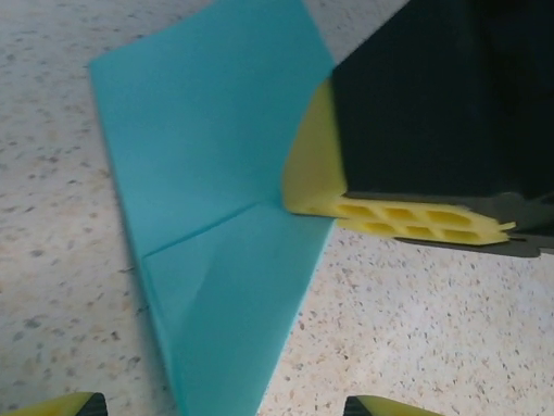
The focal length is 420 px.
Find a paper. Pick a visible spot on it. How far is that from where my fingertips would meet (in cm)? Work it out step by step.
Where the fingertips would meet: at (225, 415), depth ≈ 9.3 cm
Paper: at (203, 100), depth ≈ 19.5 cm
Forward = object depth − fingertip depth = 19.5 − 9.3 = 10.2 cm
Right of the fingertips ≈ -0.9 cm
Down from the fingertips ≈ -10.8 cm
Straight-line distance = √(forward² + right² + down²) = √(10.2² + (-0.9)² + (-10.8)²) = 14.9 cm
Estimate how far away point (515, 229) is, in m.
0.10
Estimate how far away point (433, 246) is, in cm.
13.4
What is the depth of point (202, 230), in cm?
17.3
